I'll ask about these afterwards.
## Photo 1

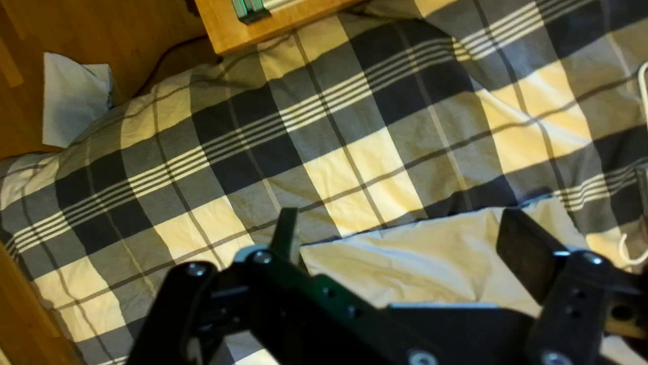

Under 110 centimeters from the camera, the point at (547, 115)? Yes
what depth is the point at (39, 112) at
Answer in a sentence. Judging by eye, the point at (39, 112) is 138.9 centimeters from the camera.
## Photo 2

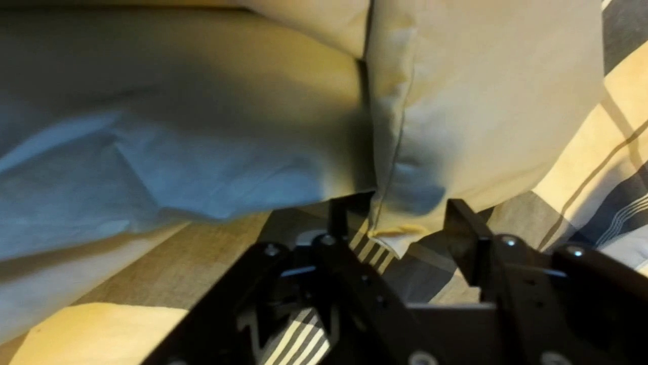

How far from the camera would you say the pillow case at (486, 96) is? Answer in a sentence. The range from the camera to the pillow case at (486, 96) is 15.6 centimeters.
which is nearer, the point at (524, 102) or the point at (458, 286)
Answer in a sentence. From the camera's viewpoint, the closer of the point at (524, 102) and the point at (458, 286) is the point at (524, 102).
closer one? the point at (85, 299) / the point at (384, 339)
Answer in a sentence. Comparing the point at (85, 299) and the point at (384, 339), the smaller distance from the camera belongs to the point at (384, 339).
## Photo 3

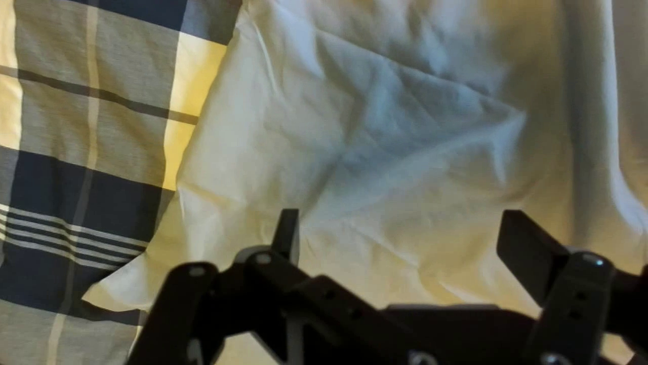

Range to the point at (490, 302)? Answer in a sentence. The distance from the camera to the point at (490, 302) is 36.4 centimeters.
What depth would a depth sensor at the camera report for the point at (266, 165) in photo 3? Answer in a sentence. In camera coordinates, the point at (266, 165) in photo 3 has a depth of 37.3 centimeters.
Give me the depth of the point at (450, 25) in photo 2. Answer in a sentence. The point at (450, 25) in photo 2 is at a depth of 13.2 centimeters.
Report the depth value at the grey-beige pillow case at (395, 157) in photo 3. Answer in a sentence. Measured from the camera, the grey-beige pillow case at (395, 157) in photo 3 is 35.0 centimeters away.
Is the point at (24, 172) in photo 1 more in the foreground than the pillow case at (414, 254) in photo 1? No
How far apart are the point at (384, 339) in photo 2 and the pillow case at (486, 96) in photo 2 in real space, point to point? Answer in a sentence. The distance of the point at (384, 339) in photo 2 from the pillow case at (486, 96) in photo 2 is about 12.0 centimeters.
